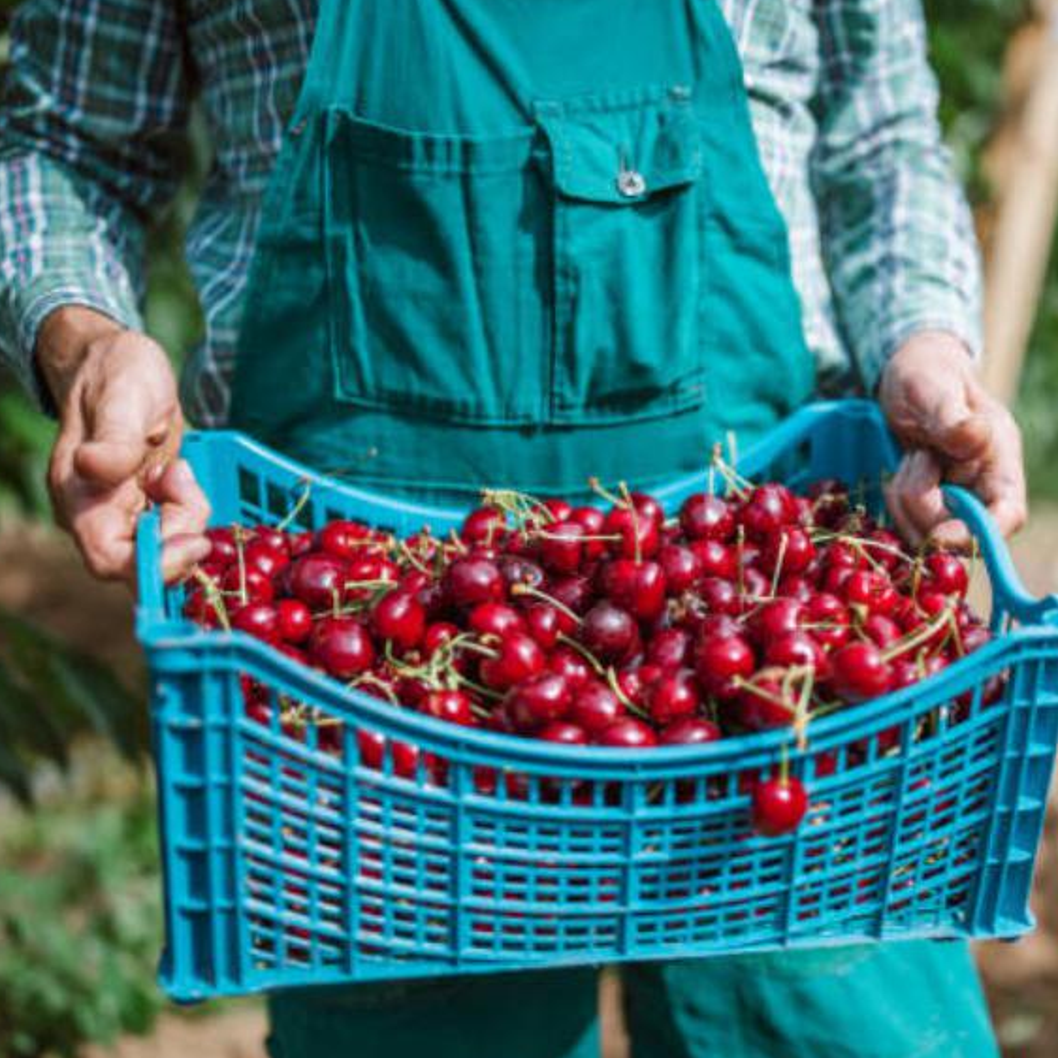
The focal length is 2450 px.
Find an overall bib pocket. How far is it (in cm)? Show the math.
Position in the image: (625, 256)
Endpoints: (625, 95), (625, 418)
Size in the image = 418 - 95 = 323 px
Physical size ≈ 19.9 cm
Distance from the camera = focal length · physical size / size in the image = 2450 · 19.9 / 323 = 150.9 cm
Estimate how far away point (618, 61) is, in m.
1.473
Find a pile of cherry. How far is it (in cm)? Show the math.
Position in the image: (603, 620)
Endpoints: (185, 609), (987, 631)
Size in the image = √((987 - 185)² + (631 - 609)²) = 802 px
Physical size ≈ 44.7 cm
Distance from the camera = focal length · physical size / size in the image = 2450 · 44.7 / 802 = 136.6 cm
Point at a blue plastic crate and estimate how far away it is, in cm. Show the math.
Position in the image: (582, 810)
Endpoints: (160, 802), (1049, 772)
Size in the image = √((1049 - 160)² + (802 - 772)²) = 890 px
Physical size ≈ 45.8 cm
Distance from the camera = focal length · physical size / size in the image = 2450 · 45.8 / 890 = 126.1 cm
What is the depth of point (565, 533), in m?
1.406
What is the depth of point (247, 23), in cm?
146.3
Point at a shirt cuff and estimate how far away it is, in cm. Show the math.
Position in the image: (36, 320)
Endpoints: (14, 369), (100, 290)
Size in the image = √((100 - 14)² + (369 - 290)²) = 117 px
Physical size ≈ 7.1 cm
Distance from the camera = focal length · physical size / size in the image = 2450 · 7.1 / 117 = 148.7 cm
